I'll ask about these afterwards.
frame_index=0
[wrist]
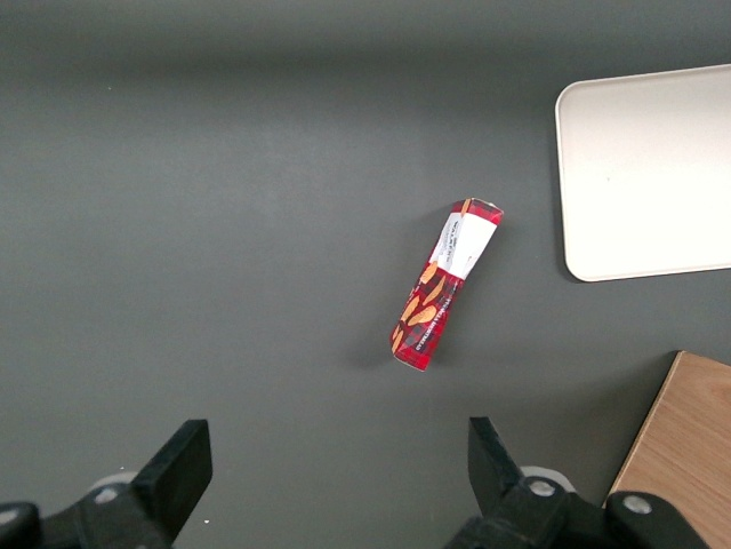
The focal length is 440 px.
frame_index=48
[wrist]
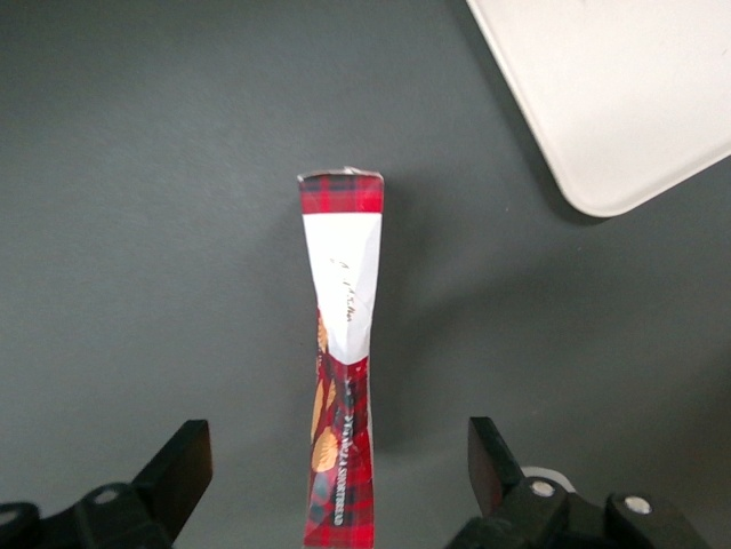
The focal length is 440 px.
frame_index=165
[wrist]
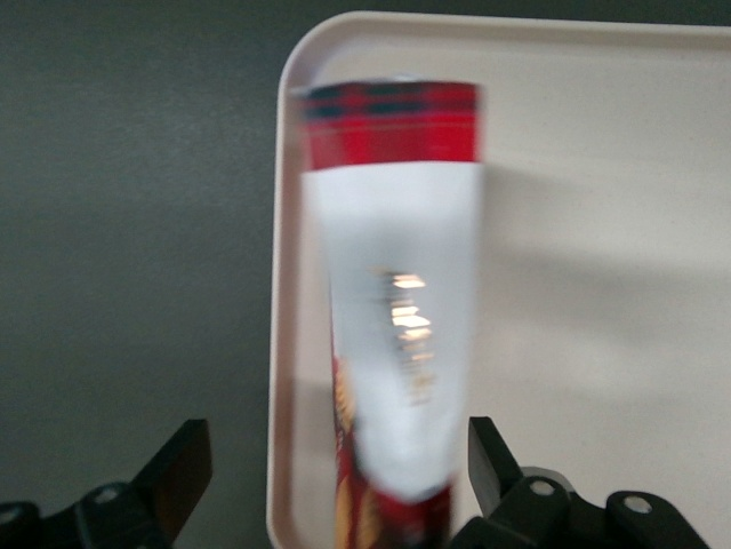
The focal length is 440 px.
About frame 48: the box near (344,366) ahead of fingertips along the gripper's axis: 5.5 cm
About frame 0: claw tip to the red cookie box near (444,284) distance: 38.1 cm
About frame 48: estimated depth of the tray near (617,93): 29.3 cm
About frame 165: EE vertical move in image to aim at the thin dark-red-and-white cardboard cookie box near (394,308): up
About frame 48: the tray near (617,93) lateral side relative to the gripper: right
